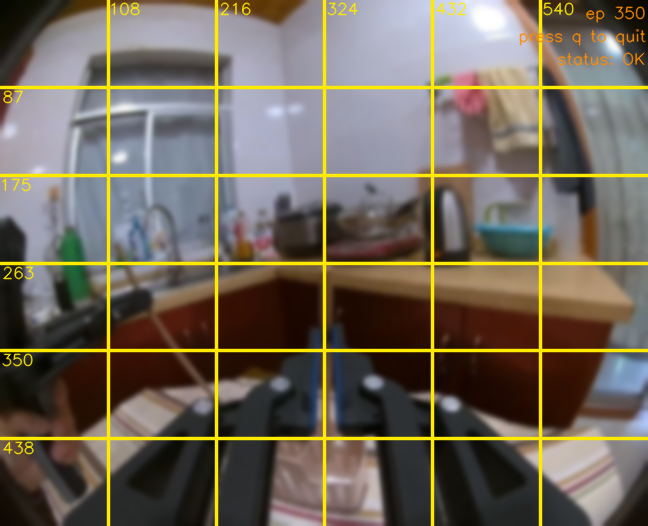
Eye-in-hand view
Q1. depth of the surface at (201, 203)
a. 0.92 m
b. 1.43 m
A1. b

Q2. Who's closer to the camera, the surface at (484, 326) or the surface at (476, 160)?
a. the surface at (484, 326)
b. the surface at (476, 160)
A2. a

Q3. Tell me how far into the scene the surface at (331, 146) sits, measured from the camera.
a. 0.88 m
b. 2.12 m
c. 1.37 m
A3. c

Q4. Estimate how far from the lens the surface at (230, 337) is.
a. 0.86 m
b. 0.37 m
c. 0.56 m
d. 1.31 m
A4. a

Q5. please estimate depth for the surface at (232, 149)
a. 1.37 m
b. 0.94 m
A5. a

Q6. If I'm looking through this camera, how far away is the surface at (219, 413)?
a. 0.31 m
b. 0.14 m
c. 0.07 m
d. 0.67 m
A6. c

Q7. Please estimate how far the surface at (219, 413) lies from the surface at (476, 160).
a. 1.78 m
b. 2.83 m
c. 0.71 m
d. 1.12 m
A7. d

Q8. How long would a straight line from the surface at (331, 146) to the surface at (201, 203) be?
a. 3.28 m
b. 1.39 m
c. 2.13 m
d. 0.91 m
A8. d

